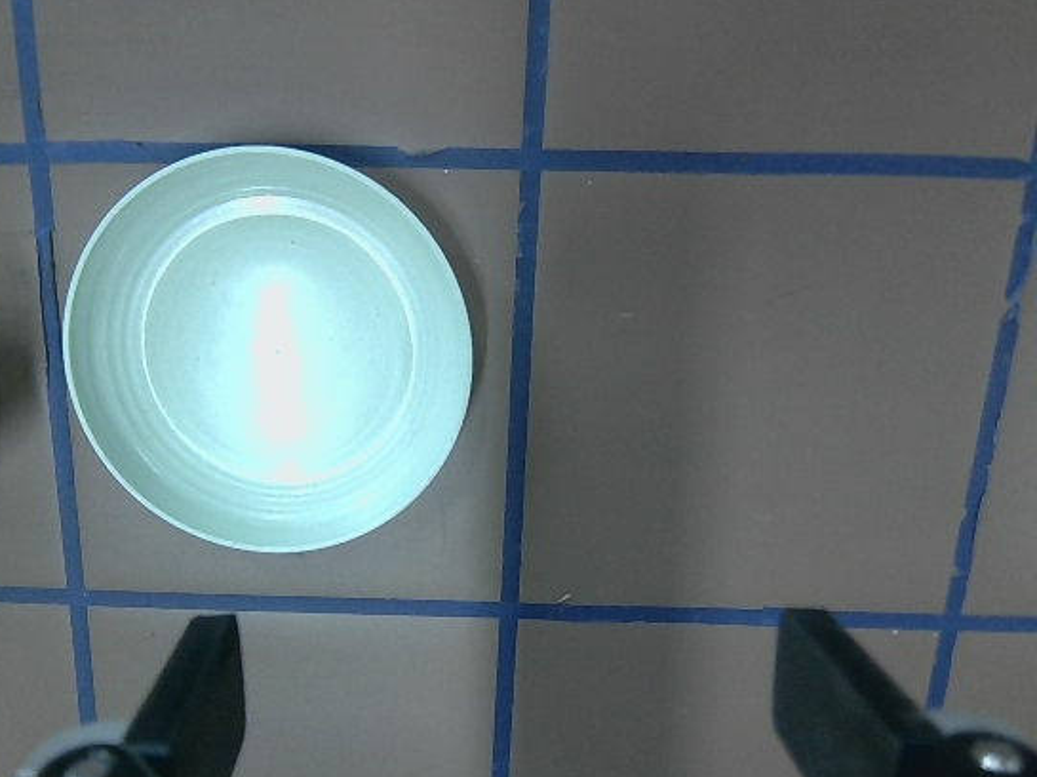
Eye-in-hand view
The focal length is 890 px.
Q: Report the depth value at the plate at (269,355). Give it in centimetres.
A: Approximately 44.6 centimetres.
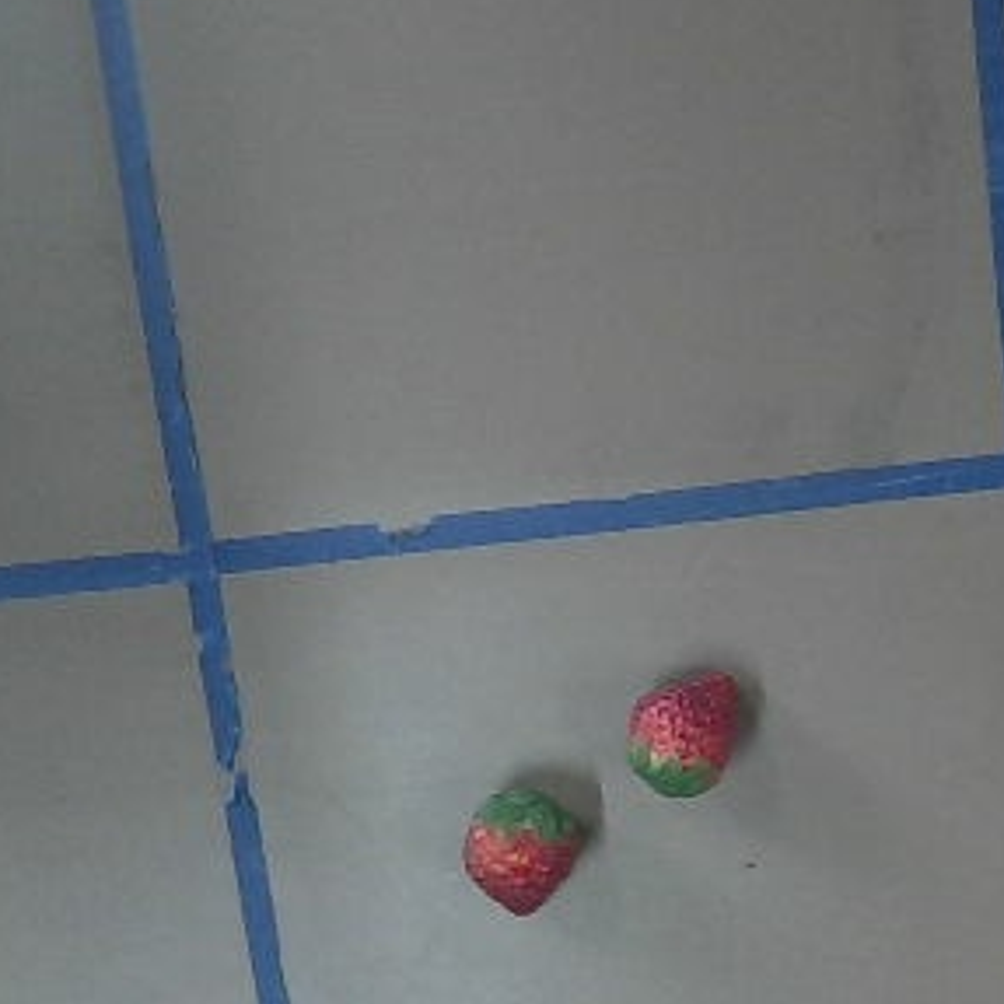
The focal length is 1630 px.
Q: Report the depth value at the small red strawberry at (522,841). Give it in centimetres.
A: Approximately 45.9 centimetres.
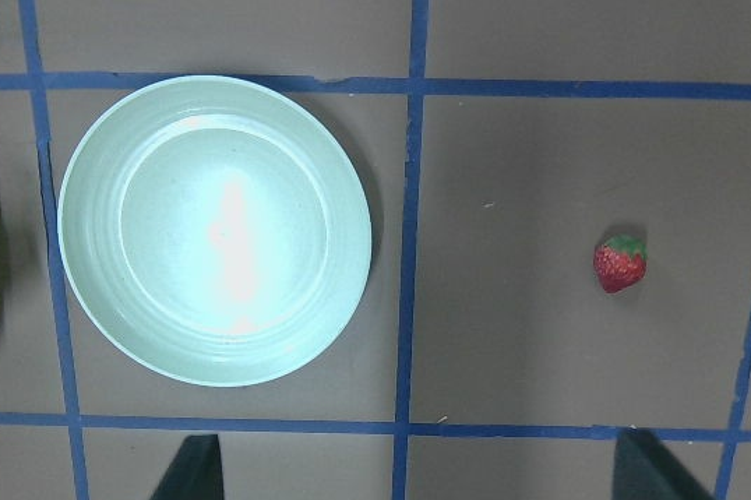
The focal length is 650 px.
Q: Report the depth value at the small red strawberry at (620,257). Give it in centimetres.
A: Approximately 41.2 centimetres.
